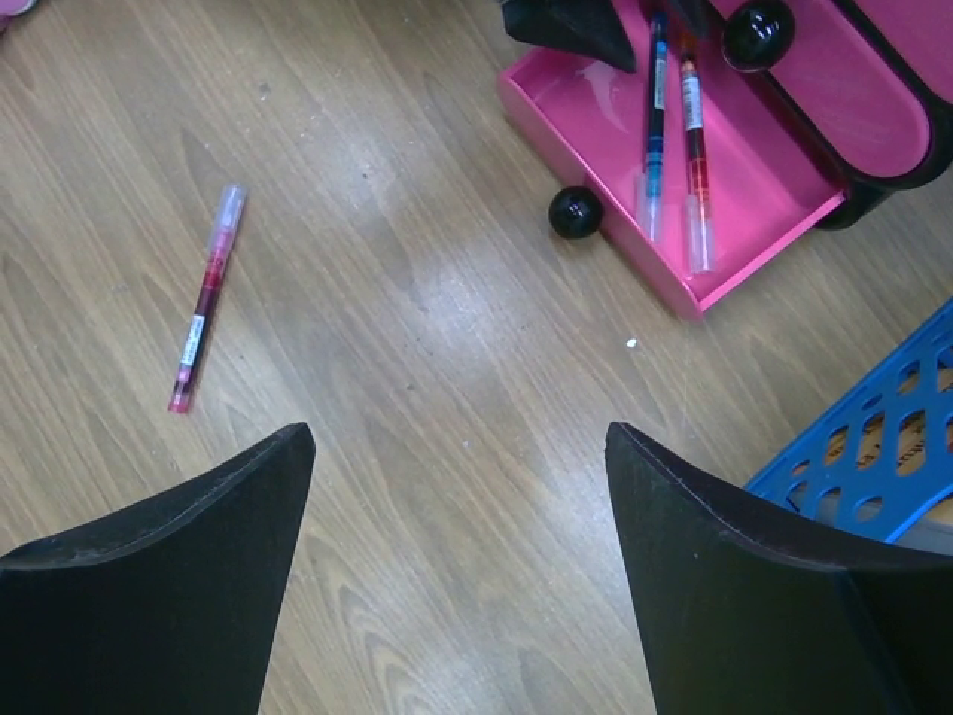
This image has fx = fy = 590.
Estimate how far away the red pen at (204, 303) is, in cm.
35.7
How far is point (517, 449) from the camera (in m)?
0.341
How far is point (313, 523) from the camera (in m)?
0.341
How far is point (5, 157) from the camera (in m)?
0.371
